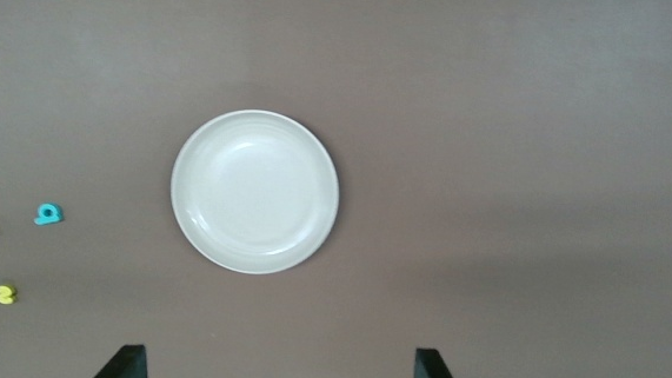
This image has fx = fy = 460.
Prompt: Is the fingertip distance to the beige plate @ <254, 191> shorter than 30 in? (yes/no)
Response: yes

